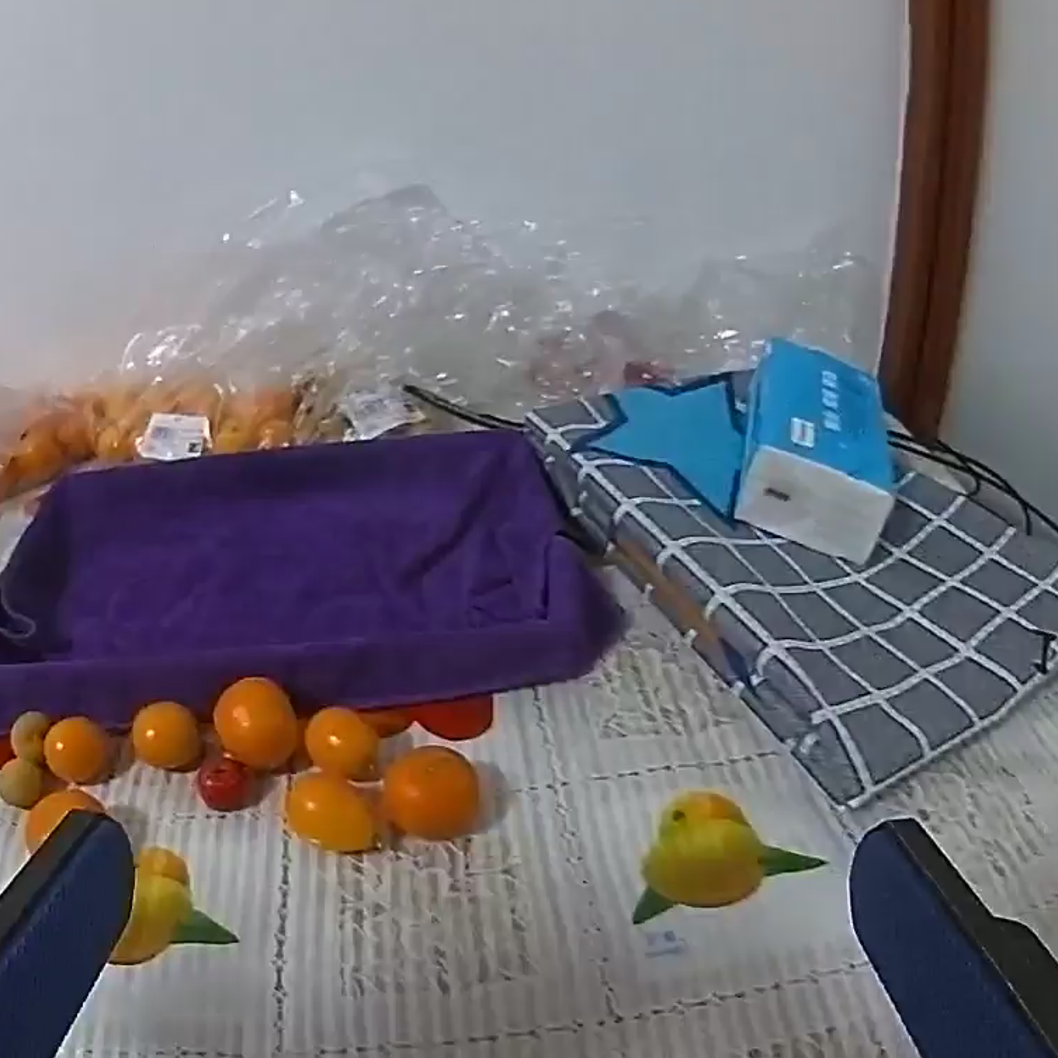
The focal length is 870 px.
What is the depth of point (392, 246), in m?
0.644
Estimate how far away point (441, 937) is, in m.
0.318
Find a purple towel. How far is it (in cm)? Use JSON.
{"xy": [409, 566], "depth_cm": 50.2}
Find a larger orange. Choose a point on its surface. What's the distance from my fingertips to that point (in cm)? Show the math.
Where the fingertips would meet: at (500, 812), depth ≈ 12.9 cm
Larger orange: at (253, 720), depth ≈ 37.5 cm
Forward = object depth - fingertip depth = 37.5 - 12.9 = 24.6 cm
Right of the fingertips ≈ -10.9 cm
Down from the fingertips ≈ 2.9 cm
Total distance = sqrt(forward^2 + right^2 + down^2) = sqrt(24.6^2 + (-10.9)^2 + 2.9^2) = 27.1 cm
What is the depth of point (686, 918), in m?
0.320
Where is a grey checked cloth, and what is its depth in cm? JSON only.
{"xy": [878, 662], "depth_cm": 40.5}
